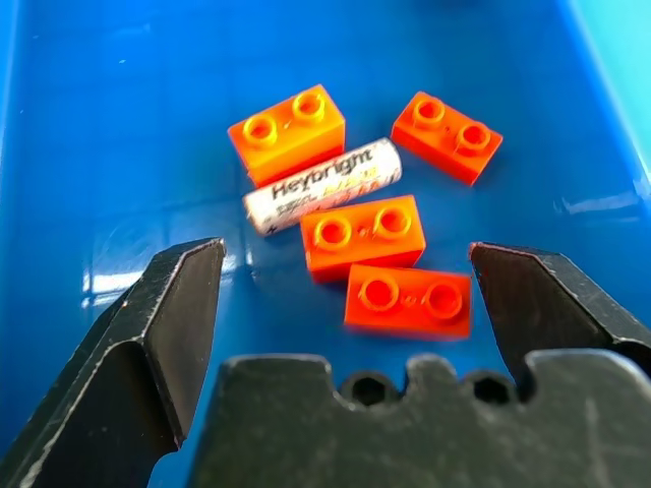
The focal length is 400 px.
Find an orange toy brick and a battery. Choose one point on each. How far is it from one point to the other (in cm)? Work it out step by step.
Orange toy brick: pixel (437, 132), depth ~ 12.7 cm
Battery: pixel (360, 172), depth ~ 12.1 cm
Gap in the image plane ~ 2.9 cm
Depth gap = 12.7 - 12.1 = 0.6 cm
Distance = sqrt(gap in the image plane**2 + depth gap**2) = sqrt(2.9**2 + 0.6**2) = 3.0 cm
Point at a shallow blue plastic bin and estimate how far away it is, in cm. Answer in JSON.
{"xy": [123, 94], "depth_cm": 14.8}
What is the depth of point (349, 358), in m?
0.11
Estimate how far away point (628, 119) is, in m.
0.13
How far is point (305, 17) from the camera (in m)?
0.16
